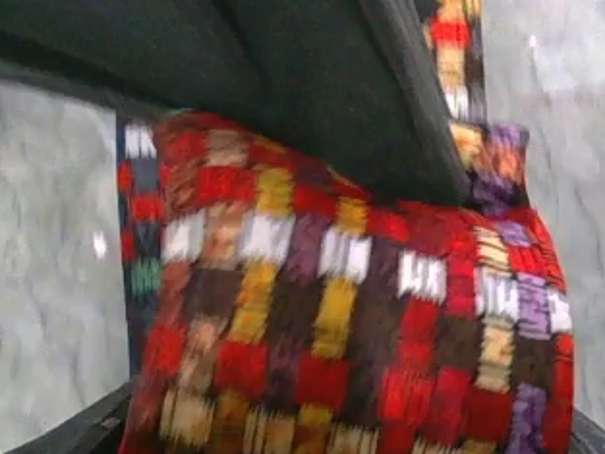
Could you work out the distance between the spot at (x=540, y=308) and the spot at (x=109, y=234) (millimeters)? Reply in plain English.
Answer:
The distance from the spot at (x=540, y=308) to the spot at (x=109, y=234) is 98 millimeters.
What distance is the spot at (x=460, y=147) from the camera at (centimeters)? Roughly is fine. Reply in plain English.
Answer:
Along the camera's viewing axis, the spot at (x=460, y=147) is 13 centimeters out.
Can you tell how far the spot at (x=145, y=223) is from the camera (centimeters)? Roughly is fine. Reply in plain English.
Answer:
From where the picture was taken, the spot at (x=145, y=223) is about 17 centimeters away.
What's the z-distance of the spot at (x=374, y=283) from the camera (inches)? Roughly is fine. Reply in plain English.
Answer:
Along the camera's viewing axis, the spot at (x=374, y=283) is 4 inches out.
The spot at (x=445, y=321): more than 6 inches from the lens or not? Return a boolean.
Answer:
False
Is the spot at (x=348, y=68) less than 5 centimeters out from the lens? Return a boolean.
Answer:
False
